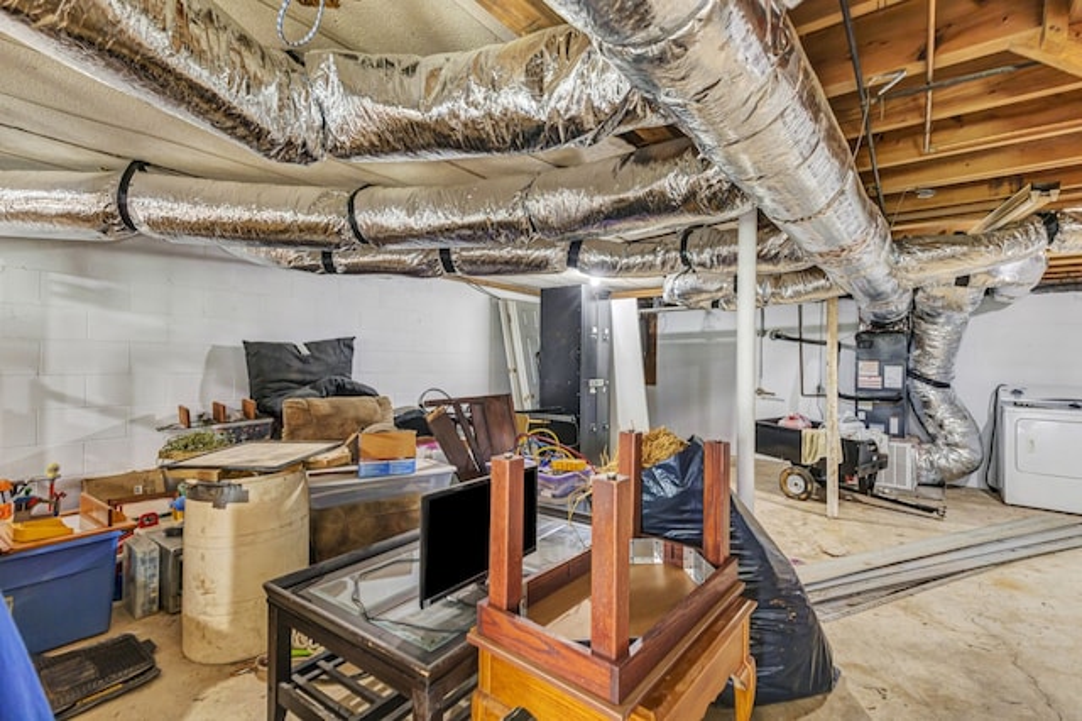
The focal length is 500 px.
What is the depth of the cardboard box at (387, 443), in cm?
261.3
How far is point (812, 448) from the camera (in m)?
4.484
